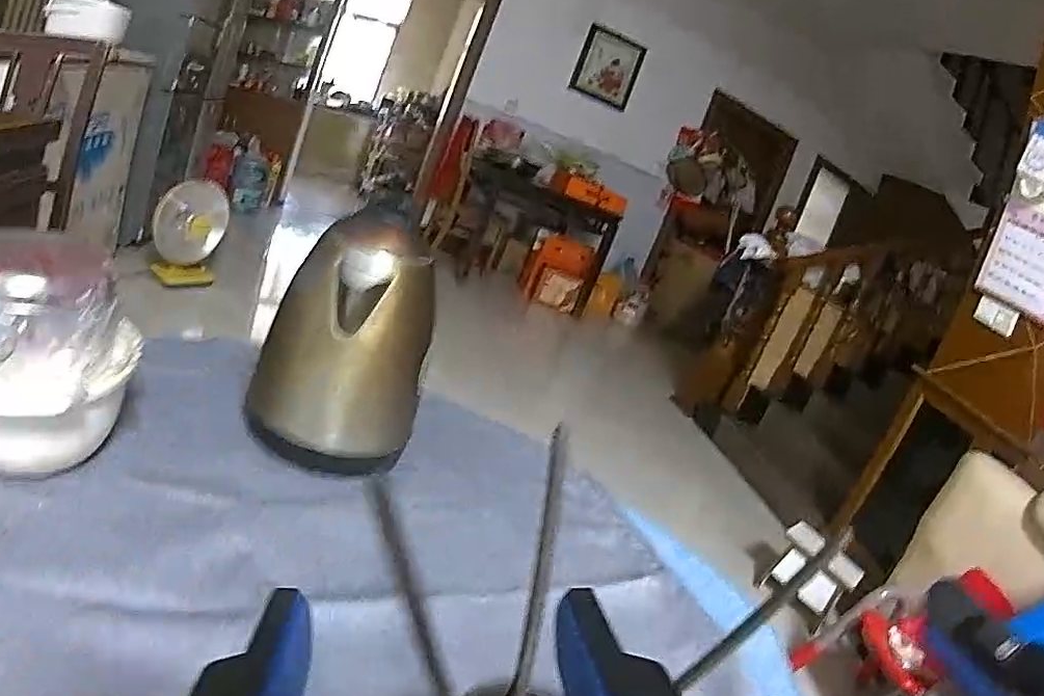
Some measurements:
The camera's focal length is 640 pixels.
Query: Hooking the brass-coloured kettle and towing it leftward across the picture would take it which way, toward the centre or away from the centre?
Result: Away from the centre
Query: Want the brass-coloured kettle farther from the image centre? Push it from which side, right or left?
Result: Right
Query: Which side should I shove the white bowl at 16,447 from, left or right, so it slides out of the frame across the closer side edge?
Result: Right
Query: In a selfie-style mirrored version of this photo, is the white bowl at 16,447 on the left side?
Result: No
